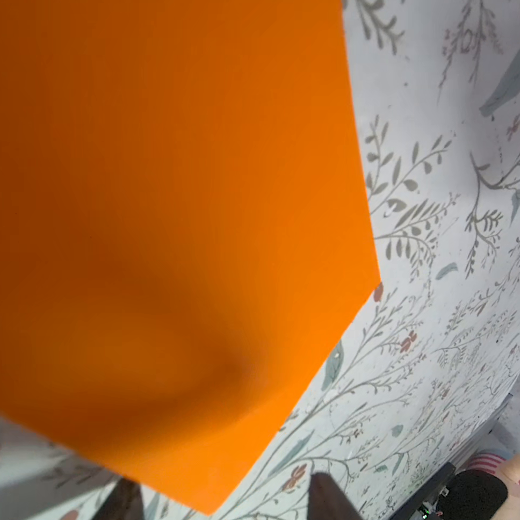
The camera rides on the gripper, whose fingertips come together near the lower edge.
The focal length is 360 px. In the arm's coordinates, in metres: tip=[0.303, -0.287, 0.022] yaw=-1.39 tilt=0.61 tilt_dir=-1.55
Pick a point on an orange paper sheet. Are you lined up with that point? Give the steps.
Orange paper sheet: at (53, 171)
Spot straight below the gripper: (190, 443)
Offset right in the picture ≈ -0.020 m
Offset up in the picture ≈ 0.077 m
Picture right, in the arm's axes = (cos(yaw), sin(yaw)) = (cos(-1.39), sin(-1.39)) = (0.180, -0.984)
Picture up, in the arm's axes = (-sin(yaw), cos(yaw)) = (0.984, 0.180)
Move = offset right × picture right + offset up × picture up = -0.020 × (0.180, -0.984) + 0.077 × (0.984, 0.180) = (0.072, 0.034) m
New position = tip + move = (0.303, -0.287) + (0.072, 0.034) = (0.375, -0.253) m
Distance to move = √(0.072² + 0.034²) = 0.080 m
Lined up (within 0.02 m)? 0.080 ≥ 0.02, so no
